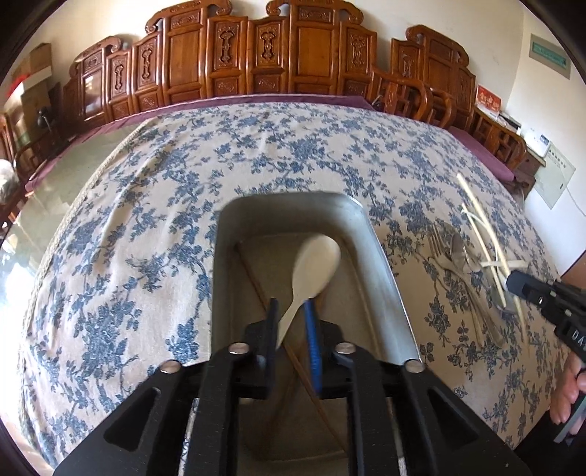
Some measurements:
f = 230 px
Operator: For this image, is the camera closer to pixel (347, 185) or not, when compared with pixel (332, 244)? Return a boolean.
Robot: false
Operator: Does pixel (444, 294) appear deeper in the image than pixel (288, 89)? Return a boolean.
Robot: false
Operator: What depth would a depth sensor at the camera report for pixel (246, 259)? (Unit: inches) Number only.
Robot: 8.3
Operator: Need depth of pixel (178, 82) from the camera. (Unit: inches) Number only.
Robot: 34.3
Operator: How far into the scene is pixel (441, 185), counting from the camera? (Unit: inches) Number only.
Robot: 12.9
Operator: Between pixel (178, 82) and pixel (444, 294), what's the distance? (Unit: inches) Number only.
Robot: 56.2
